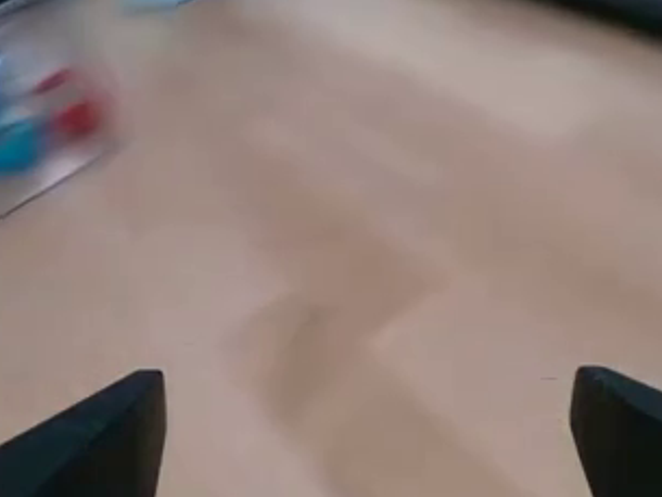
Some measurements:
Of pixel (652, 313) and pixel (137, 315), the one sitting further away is pixel (137, 315).
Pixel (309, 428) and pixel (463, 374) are 61 millimetres apart.
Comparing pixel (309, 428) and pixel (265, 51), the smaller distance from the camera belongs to pixel (309, 428).
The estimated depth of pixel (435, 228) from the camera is 325 millimetres.
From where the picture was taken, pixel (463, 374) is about 265 millimetres away.
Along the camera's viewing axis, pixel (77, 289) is 346 millimetres out.
